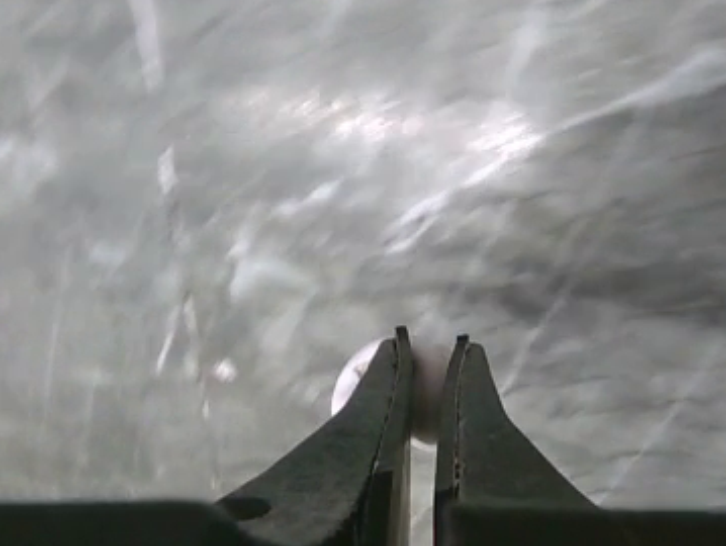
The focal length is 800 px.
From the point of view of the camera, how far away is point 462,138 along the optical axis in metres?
0.159

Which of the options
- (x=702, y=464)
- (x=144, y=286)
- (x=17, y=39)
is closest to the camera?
(x=702, y=464)

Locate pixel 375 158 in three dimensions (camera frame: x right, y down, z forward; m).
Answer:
(0.003, -0.024, 0.170)

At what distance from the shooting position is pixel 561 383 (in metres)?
0.176

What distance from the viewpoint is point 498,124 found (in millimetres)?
154

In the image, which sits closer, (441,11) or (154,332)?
(441,11)

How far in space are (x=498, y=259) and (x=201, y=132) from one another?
74 mm

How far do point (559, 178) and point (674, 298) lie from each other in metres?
0.034

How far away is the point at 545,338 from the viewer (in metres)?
0.173

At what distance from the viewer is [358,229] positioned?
0.180 m

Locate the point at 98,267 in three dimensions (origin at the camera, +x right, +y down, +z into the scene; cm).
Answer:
(-7.0, -0.1, 22.2)

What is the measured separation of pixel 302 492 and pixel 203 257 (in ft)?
0.428

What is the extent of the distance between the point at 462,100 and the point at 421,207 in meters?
0.026

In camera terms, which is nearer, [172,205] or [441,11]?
[441,11]

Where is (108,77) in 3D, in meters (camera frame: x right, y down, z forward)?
(-0.058, -0.045, 0.190)

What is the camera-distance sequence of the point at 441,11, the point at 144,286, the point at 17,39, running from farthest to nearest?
the point at 144,286 → the point at 17,39 → the point at 441,11

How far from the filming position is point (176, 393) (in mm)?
233

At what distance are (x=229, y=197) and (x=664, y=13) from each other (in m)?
0.106

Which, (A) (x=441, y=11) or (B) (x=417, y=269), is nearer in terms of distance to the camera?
(A) (x=441, y=11)

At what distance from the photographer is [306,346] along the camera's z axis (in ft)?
0.667

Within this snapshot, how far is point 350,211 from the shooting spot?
17.9 centimetres

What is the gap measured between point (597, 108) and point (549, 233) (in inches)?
1.12

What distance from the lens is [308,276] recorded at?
0.193 m
